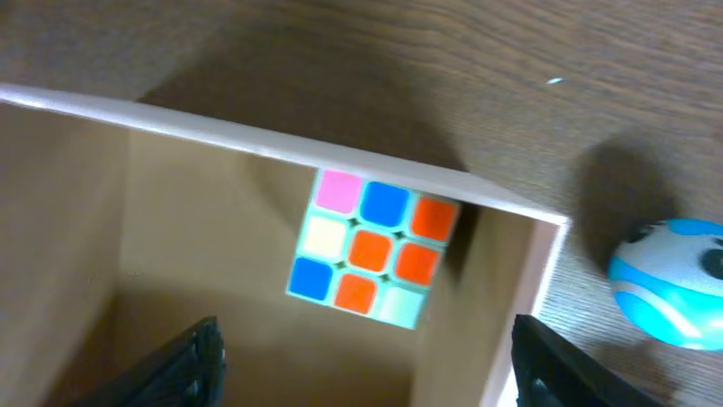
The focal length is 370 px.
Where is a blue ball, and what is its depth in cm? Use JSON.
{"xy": [667, 265], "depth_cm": 15.5}
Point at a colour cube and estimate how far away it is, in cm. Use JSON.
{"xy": [377, 226], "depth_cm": 14.3}
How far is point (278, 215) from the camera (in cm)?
20.3
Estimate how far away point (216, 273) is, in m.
0.211
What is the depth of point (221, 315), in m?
0.216
